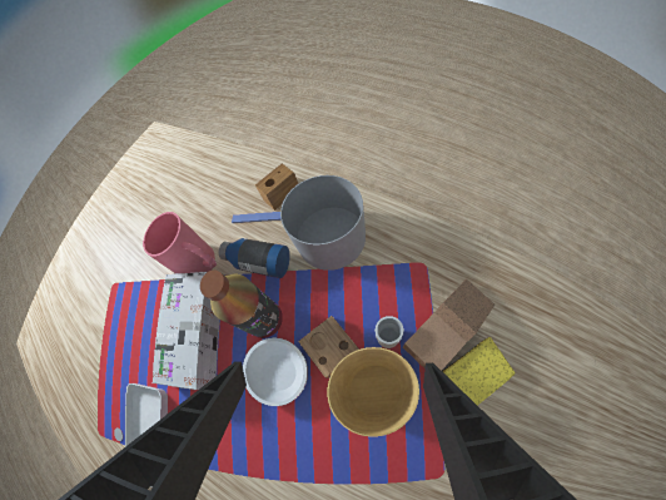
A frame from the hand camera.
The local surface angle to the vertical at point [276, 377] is 90°.
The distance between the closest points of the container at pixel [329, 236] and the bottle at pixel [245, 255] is 11 millimetres.
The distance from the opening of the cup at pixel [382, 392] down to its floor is 104 millimetres.
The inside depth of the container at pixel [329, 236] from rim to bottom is 79 millimetres.
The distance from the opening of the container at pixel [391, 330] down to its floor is 52 millimetres.
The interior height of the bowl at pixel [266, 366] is 21 millimetres.
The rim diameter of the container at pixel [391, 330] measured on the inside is 29 millimetres.
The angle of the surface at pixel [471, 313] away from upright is 57°.
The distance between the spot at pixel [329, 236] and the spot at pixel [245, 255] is 131 millimetres.
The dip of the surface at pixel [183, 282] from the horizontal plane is 0°.
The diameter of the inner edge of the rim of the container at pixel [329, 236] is 109 millimetres.
